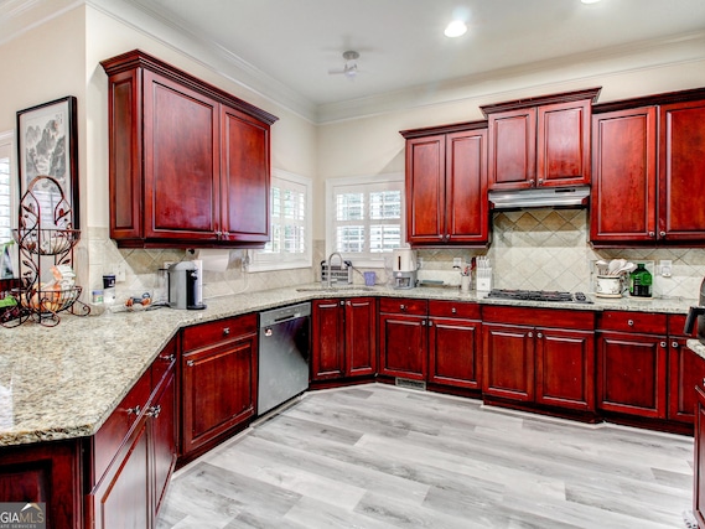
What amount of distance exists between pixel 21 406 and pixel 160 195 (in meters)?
1.79

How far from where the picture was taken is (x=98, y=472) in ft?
3.62

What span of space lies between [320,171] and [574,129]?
110 inches

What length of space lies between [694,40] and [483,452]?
369 centimetres

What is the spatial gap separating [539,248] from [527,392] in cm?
137

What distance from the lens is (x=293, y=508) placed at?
83.5 inches

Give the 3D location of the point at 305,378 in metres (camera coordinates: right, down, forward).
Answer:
(-0.42, 1.03, 3.63)

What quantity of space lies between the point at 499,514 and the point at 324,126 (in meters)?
4.29

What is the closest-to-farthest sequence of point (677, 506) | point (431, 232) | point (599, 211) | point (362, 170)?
point (677, 506)
point (599, 211)
point (431, 232)
point (362, 170)

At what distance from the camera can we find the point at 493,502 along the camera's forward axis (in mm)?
2136

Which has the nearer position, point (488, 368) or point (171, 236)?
point (171, 236)

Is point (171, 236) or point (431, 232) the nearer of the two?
point (171, 236)

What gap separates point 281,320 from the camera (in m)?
3.30

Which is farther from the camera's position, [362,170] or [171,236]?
[362,170]

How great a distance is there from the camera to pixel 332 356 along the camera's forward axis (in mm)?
3848

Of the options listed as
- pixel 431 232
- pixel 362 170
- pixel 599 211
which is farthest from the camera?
pixel 362 170

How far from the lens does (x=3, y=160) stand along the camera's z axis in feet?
10.5

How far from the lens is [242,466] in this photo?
2532 millimetres

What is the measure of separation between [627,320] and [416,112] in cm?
287

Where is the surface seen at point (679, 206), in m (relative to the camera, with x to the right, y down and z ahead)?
(2.55, -0.45, 3.04)

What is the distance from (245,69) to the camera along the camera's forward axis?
3.85 meters

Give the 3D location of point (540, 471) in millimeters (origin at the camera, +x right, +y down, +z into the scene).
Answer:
(1152, 1263, 2413)

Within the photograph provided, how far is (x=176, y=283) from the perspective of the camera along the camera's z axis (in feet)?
9.36
